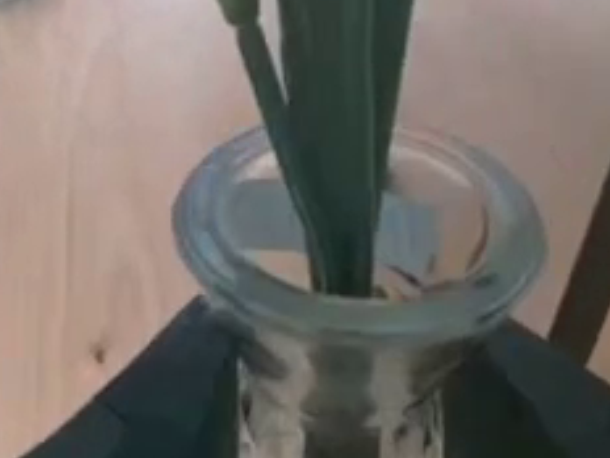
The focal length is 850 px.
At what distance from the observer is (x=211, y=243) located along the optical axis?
8.3 centimetres

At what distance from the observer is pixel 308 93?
3.07 inches

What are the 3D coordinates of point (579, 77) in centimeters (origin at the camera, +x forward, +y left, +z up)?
(30.9, -9.8, 5.5)

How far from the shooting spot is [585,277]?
156 mm

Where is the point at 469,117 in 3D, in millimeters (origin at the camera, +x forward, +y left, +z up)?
(290, -55, 38)

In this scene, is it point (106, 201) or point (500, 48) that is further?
point (500, 48)

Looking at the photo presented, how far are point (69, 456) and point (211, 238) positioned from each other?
0.088ft

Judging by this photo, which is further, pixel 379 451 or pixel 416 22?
pixel 416 22

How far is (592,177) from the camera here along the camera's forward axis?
268 mm

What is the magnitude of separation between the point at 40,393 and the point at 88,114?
11.7cm

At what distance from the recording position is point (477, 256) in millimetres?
85

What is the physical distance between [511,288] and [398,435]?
22mm

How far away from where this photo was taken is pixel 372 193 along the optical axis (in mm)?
83

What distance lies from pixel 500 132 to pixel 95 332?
0.148m

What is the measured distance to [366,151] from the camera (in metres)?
0.081

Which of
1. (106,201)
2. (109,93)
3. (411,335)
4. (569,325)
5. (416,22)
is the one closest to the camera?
(411,335)

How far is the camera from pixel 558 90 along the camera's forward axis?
302mm
